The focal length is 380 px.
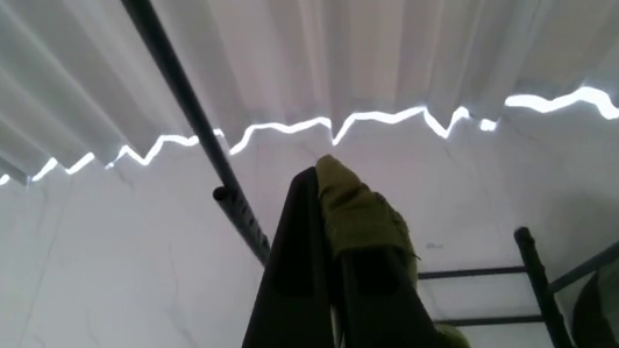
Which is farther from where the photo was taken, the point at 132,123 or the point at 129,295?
the point at 132,123

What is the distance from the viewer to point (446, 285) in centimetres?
116.2

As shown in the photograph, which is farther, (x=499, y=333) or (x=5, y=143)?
(x=5, y=143)

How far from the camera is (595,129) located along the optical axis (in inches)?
55.29

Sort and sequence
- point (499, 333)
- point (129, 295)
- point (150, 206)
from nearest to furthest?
point (499, 333) → point (129, 295) → point (150, 206)

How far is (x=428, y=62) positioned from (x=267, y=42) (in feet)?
1.809

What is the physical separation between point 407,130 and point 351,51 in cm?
40.4

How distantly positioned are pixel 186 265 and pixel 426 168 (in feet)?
3.033

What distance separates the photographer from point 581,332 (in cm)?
101.1

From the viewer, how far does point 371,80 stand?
54.04 inches

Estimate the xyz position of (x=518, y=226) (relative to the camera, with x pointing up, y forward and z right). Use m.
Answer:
(-0.170, 1.239, 0.672)

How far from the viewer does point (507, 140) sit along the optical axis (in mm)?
1417

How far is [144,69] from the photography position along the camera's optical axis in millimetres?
1253

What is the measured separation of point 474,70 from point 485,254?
0.598 metres

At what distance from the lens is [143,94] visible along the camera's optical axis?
4.515 feet

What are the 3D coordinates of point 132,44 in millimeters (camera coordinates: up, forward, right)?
(405, 1156, -556)

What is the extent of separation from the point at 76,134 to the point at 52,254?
1.531ft

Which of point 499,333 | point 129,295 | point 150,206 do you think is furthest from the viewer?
point 150,206

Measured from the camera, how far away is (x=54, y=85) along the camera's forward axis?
4.032ft

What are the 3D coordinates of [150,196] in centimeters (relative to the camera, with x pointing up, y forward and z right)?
(-8.8, 144.7, -62.7)

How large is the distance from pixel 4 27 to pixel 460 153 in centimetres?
151.9

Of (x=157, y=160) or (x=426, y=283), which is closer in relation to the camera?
(x=426, y=283)

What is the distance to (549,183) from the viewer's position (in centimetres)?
131.0
